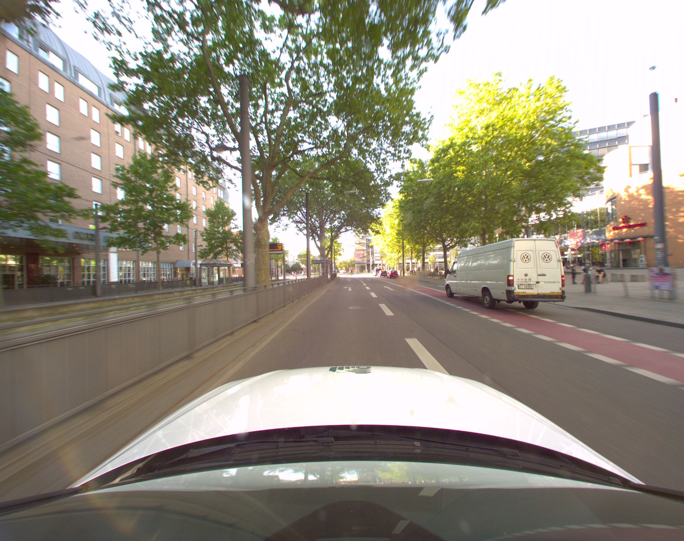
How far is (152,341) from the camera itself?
124 inches

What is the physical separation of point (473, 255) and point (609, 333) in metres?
5.84

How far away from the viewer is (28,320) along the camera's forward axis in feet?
6.40

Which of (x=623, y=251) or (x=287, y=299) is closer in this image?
(x=287, y=299)

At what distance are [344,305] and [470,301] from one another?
6.14 meters

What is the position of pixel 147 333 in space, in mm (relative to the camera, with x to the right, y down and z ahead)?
(-2391, 760, 3074)

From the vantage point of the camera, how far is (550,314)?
342 inches

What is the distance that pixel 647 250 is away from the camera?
30176mm

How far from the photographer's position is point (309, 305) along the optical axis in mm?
11148

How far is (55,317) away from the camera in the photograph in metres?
2.09

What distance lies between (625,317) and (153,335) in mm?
12324

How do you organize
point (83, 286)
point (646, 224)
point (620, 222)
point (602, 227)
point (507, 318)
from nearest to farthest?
point (507, 318)
point (83, 286)
point (646, 224)
point (620, 222)
point (602, 227)

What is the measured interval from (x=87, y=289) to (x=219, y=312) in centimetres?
1886

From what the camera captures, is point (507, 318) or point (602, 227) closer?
point (507, 318)

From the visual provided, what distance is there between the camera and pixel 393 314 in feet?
28.9

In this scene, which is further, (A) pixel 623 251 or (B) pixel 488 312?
(A) pixel 623 251

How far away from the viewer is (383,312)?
30.3 ft

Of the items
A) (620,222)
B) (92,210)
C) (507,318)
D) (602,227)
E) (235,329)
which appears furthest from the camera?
(602,227)

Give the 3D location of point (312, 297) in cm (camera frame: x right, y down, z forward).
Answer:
(-191, 155, 1411)

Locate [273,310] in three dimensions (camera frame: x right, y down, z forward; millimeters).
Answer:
(-2325, 1291, 8137)

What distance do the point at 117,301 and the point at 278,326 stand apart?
14.6 metres

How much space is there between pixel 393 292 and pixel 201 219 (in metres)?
49.2

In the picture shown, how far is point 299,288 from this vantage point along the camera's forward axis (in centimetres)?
1248
